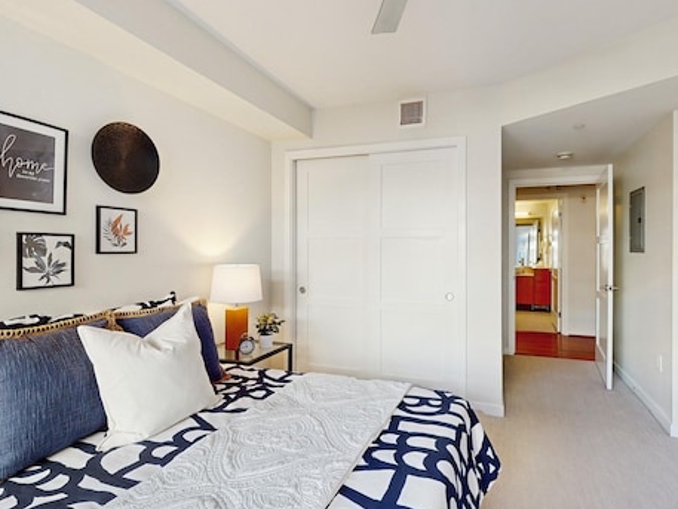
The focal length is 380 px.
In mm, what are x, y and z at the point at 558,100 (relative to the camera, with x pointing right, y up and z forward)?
(1470, 1031, 2382)

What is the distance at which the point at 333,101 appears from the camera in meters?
3.21

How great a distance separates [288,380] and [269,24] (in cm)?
192

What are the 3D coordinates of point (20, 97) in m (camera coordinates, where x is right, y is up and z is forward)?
(-1.35, 0.68, 1.83)

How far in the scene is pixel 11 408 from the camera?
1.29 metres

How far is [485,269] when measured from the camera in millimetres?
2820

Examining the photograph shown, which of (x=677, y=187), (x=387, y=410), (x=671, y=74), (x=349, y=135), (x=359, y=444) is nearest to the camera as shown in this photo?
(x=359, y=444)

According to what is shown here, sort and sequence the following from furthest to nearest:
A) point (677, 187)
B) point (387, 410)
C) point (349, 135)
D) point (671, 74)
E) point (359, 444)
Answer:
point (349, 135) > point (677, 187) > point (671, 74) > point (387, 410) > point (359, 444)

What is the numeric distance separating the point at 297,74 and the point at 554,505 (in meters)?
3.03

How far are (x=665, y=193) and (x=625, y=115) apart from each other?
618 mm

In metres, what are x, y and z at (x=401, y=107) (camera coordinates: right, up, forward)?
(0.52, 1.20, 3.07)

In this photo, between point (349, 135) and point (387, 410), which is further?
point (349, 135)

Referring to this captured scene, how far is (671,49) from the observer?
1.82 meters

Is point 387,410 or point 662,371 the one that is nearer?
point 387,410

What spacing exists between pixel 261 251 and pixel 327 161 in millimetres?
997

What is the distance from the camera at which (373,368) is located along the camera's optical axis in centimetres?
333

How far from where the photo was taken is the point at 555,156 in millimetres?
3659

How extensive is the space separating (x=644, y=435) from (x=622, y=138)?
2.31 meters

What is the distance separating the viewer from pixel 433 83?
2797mm

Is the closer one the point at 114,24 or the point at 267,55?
the point at 114,24

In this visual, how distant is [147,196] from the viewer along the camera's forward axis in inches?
96.0

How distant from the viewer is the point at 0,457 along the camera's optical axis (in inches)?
49.7

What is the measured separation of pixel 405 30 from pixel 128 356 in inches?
82.2
